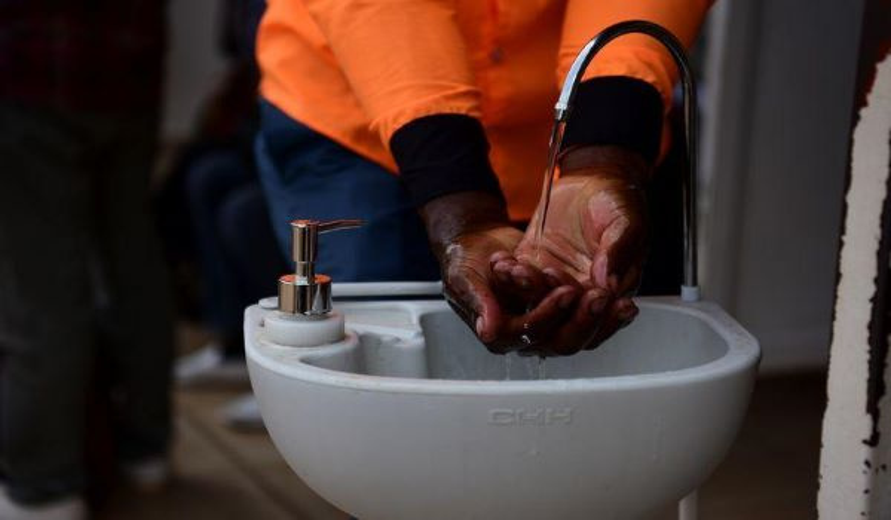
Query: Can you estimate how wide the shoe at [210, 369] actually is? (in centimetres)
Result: 8.8 centimetres
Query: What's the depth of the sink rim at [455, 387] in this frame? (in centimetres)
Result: 127.2 centimetres
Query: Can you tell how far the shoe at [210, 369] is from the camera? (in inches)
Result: 140.8 inches
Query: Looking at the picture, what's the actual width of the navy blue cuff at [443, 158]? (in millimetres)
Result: 93 millimetres
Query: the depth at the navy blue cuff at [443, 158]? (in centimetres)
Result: 145.6 centimetres
